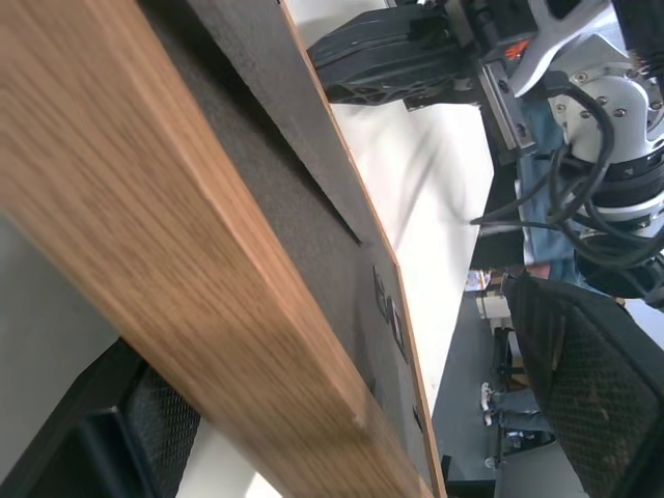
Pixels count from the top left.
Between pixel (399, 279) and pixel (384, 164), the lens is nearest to pixel (399, 279).
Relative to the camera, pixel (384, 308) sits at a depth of 13 cm.
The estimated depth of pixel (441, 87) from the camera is 18 cm.
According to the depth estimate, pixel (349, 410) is 6 cm from the camera.
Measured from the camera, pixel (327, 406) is 6 cm away.
